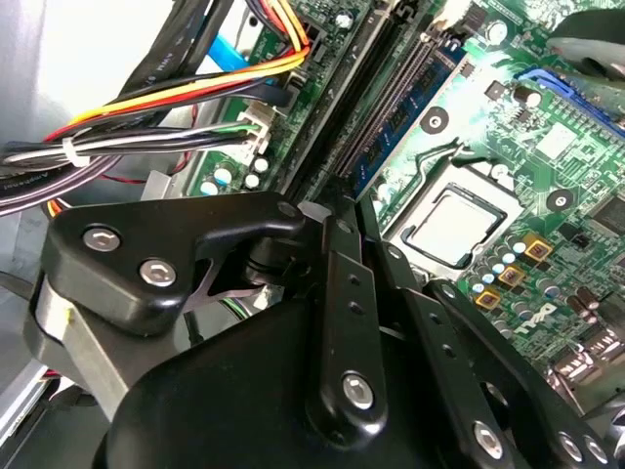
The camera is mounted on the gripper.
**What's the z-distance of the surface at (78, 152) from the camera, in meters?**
It's 0.12 m away.

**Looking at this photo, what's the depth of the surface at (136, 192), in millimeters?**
About 202 mm from the camera.

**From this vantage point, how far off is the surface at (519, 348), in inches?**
It's 9 in away.

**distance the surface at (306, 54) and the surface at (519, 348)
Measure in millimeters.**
It's about 211 mm.

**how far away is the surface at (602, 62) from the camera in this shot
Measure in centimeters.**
Roughly 11 cm.

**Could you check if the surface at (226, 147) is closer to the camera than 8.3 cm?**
no

